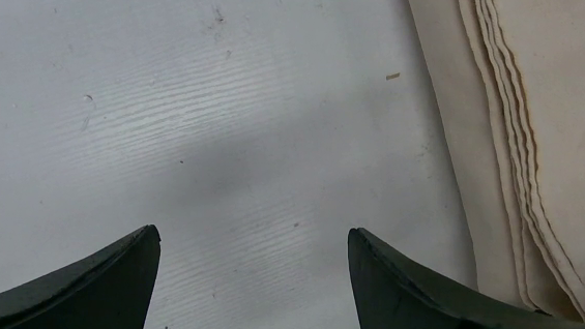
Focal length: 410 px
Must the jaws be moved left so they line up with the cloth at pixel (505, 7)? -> no
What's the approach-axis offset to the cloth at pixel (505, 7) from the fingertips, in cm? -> 12.8
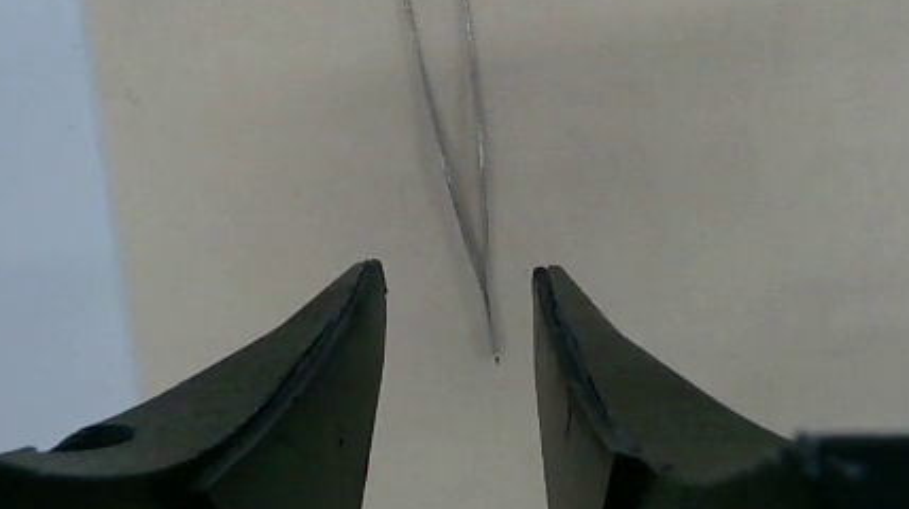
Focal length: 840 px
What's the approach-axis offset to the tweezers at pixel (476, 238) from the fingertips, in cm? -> 9.6
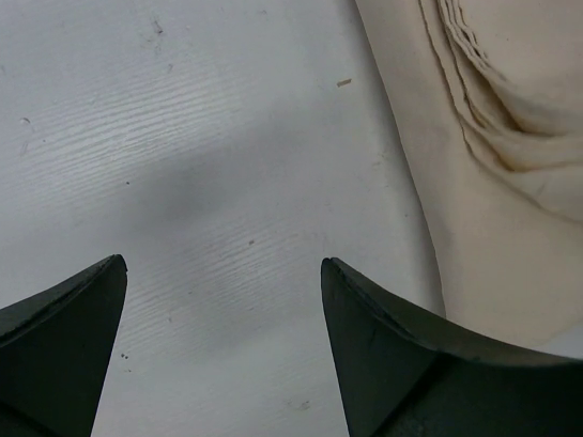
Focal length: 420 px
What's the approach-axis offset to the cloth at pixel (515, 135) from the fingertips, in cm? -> 10.2
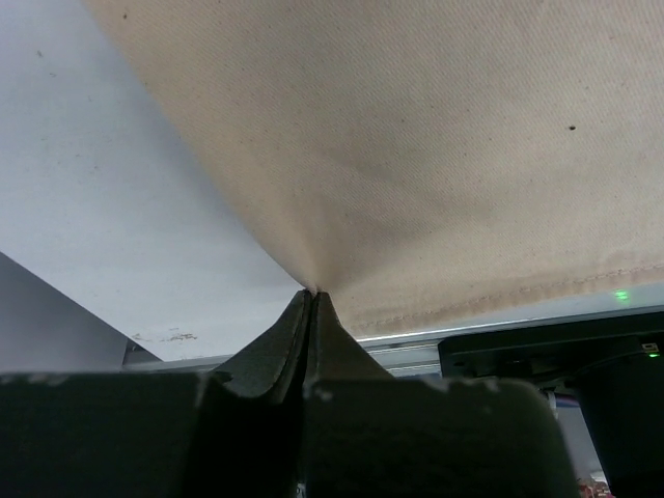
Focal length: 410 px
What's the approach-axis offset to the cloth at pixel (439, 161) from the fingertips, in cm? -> 1.7
